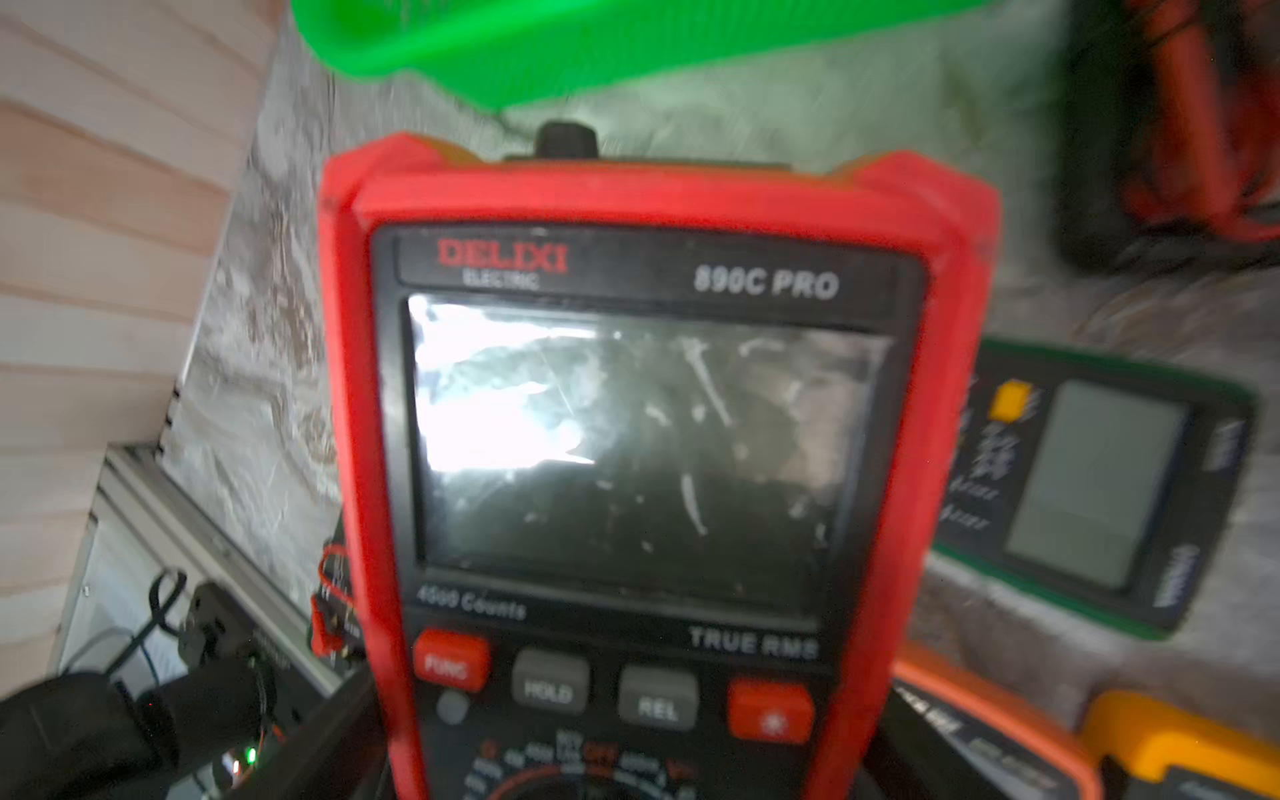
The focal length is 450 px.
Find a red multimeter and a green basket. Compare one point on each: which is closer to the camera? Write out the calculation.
Red multimeter: at (651, 365), depth ≈ 5.8 cm
Green basket: at (509, 51), depth ≈ 22.5 cm
Depths: 5.8 < 22.5
Answer: red multimeter
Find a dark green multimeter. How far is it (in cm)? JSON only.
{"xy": [1100, 454], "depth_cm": 15.9}
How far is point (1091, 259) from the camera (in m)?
0.18
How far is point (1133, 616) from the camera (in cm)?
15.5
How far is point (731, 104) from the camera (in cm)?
24.0
